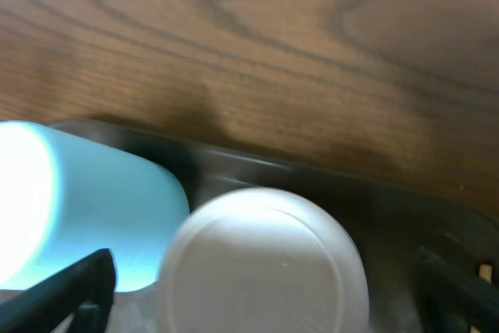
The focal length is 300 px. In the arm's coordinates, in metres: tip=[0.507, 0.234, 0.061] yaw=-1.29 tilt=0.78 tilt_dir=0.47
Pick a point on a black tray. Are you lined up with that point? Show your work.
Black tray: pixel (395, 219)
Where the gripper would land if lowered straight down: (262, 274)
Gap right in the picture ≈ 0.057 m
Gap up in the picture ≈ 0.026 m
Picture right, in the arm's axes = (cos(yaw), sin(yaw)) = (cos(-1.29), sin(-1.29)) = (0.277, -0.961)
Picture up, in the arm's axes = (-sin(yaw), cos(yaw)) = (0.961, 0.277)
Move = gap right · picture right + gap up · picture up = 0.057 · (0.277, -0.961) + 0.026 · (0.961, 0.277) = (0.041, -0.048) m
Target = tip + move = (0.507, 0.234) + (0.041, -0.048) = (0.548, 0.186) m
Distance to move = √(0.041² + (-0.048)²) = 0.063 m
Lined up (within 0.02 m)? 0.063 ≥ 0.02, so no
